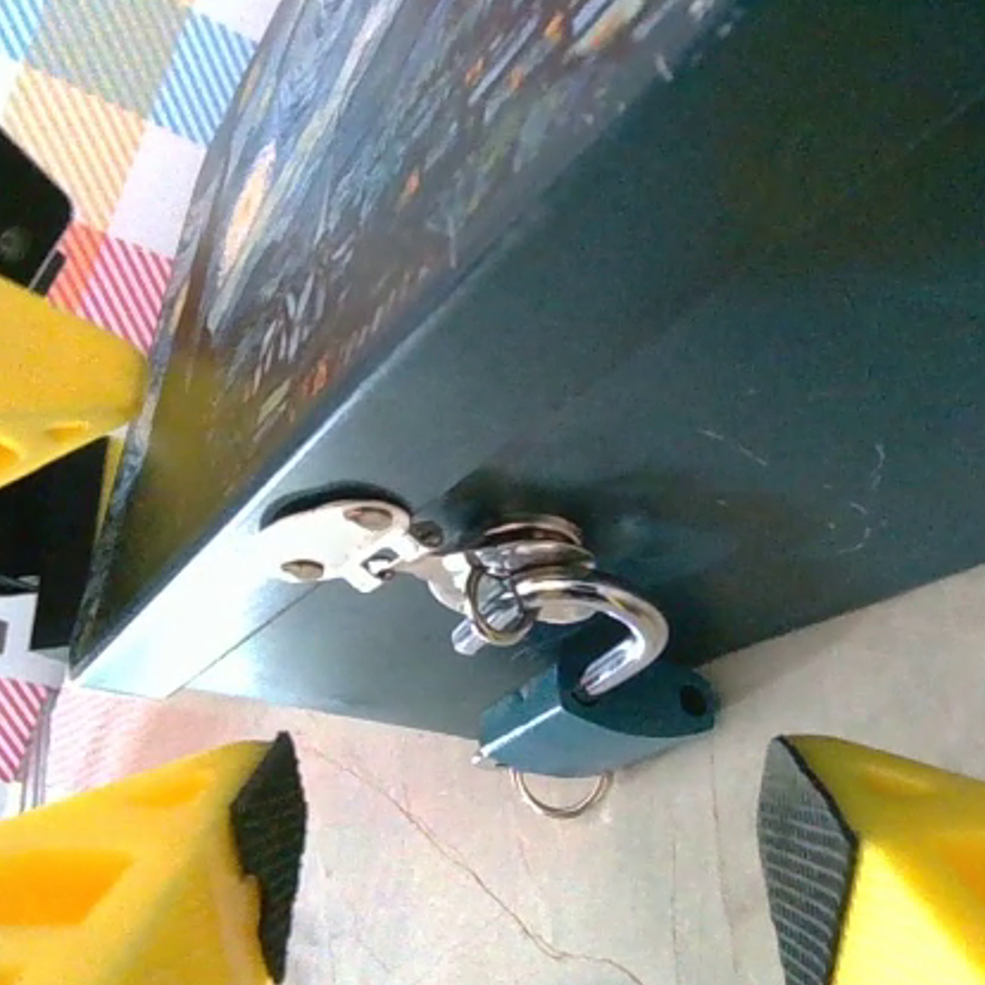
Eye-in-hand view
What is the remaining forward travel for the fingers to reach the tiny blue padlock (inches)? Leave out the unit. 1.1
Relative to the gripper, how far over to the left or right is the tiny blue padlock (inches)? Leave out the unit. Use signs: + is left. -0.1
